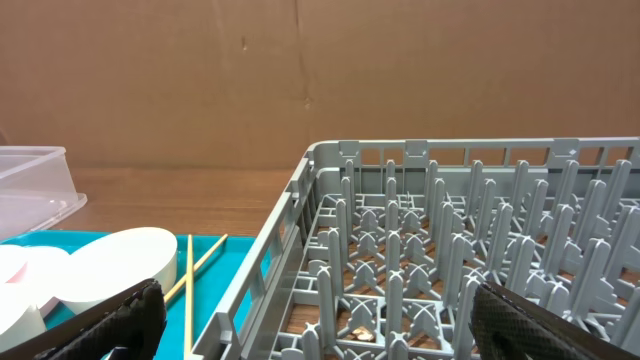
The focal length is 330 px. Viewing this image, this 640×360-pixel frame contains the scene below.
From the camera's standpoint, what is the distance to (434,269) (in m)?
0.345

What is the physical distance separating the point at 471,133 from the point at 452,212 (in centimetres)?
31.9

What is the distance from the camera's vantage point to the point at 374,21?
1.740 ft

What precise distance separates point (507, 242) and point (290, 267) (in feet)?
0.837

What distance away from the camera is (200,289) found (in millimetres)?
362

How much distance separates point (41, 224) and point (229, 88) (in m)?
0.385

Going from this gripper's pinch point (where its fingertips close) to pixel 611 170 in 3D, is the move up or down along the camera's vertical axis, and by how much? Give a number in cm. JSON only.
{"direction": "up", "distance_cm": 4.5}

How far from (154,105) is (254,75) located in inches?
9.18

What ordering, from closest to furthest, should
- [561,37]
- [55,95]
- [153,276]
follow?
[153,276], [561,37], [55,95]

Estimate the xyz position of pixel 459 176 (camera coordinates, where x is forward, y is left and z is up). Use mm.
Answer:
(454, -200, 3)

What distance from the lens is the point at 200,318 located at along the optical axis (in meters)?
0.323

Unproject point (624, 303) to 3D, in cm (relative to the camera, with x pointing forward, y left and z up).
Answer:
(30.7, -29.3, -11.9)

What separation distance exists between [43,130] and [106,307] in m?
0.919

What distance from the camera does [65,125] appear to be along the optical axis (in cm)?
73.7

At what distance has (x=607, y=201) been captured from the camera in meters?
0.392

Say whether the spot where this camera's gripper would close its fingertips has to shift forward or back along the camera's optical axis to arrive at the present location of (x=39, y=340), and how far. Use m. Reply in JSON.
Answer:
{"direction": "back", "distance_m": 0.034}

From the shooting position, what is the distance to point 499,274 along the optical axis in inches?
13.12

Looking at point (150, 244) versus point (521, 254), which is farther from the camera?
point (150, 244)

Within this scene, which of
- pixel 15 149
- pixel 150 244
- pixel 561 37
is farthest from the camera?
pixel 15 149

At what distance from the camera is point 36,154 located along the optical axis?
57.1 cm

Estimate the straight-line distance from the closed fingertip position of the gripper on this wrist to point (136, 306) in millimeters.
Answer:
47

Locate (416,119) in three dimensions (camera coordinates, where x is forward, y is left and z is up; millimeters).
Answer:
(583, -179, 106)

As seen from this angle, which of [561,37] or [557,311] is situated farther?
[561,37]

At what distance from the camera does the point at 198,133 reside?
677 mm

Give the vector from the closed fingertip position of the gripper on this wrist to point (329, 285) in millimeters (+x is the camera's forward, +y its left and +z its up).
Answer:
(151, -10, -46)

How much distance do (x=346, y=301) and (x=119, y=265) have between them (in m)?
0.245
